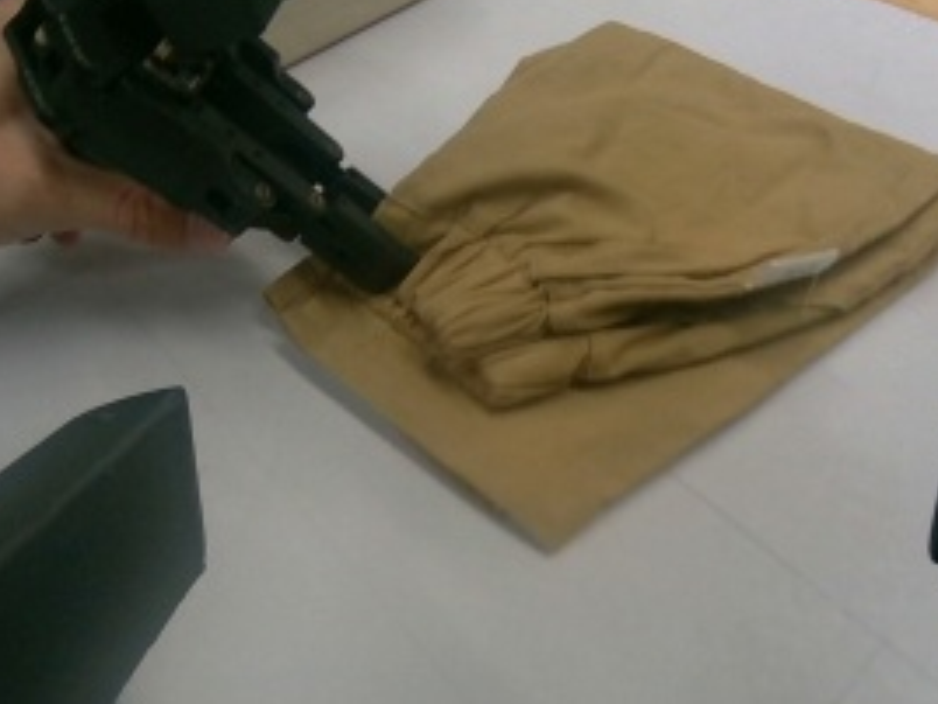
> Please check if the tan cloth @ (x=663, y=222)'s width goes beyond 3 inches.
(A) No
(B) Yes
B
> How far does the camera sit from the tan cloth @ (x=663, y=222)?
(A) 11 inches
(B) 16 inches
A
